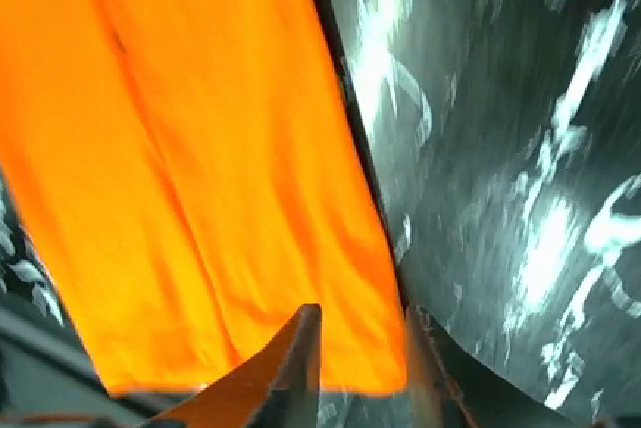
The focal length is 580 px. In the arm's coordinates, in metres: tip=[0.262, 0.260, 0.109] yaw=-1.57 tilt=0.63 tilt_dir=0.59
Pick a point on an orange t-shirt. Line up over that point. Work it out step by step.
Orange t-shirt: at (130, 28)
Spot straight below the gripper: (456, 209)
Offset right in the picture ≈ -0.148 m
Offset up in the picture ≈ 0.071 m
Picture right, in the arm's axes = (cos(yaw), sin(yaw)) = (cos(-1.57), sin(-1.57)) = (0.001, -1.000)
Picture up, in the arm's axes = (-sin(yaw), cos(yaw)) = (1.000, 0.001)
Move = offset right × picture right + offset up × picture up = -0.148 × (0.001, -1.000) + 0.071 × (1.000, 0.001) = (0.071, 0.148) m
New position = tip + move = (0.262, 0.260) + (0.071, 0.148) = (0.333, 0.408) m
Length of the move = √(0.071² + 0.148²) = 0.164 m
Lined up already (within 0.02 m)? 0.164 ≥ 0.02, so no
